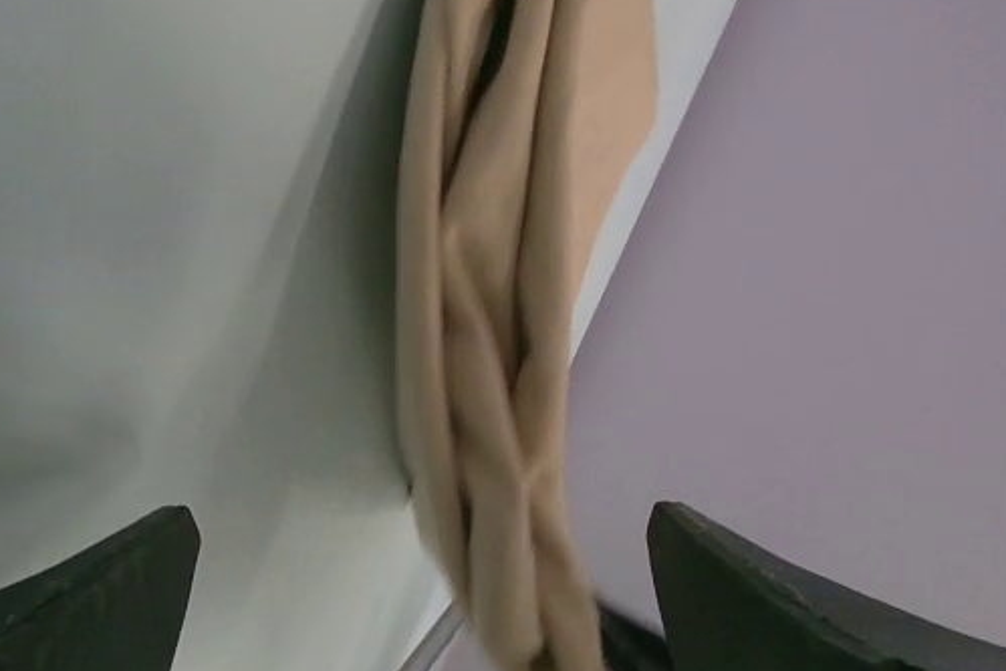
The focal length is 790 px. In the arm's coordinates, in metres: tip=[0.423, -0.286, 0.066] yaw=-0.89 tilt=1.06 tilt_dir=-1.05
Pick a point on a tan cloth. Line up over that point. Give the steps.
Tan cloth: at (525, 140)
Where the gripper would land: (203, 399)
Gap right in the picture ≈ 0.091 m
Gap up in the picture ≈ 0.011 m
Picture right, in the arm's axes = (cos(yaw), sin(yaw)) = (cos(-0.89), sin(-0.89)) = (0.629, -0.777)
Picture up, in the arm's axes = (-sin(yaw), cos(yaw)) = (0.777, 0.629)
Move = gap right × picture right + gap up × picture up = 0.091 × (0.629, -0.777) + 0.011 × (0.777, 0.629) = (0.066, -0.064) m
Goal = tip + move = (0.423, -0.286) + (0.066, -0.064) = (0.489, -0.350) m
Distance to move = √(0.066² + (-0.064)²) = 0.092 m
Lined up to begin with (within 0.02 m)? 0.092 ≥ 0.02, so no
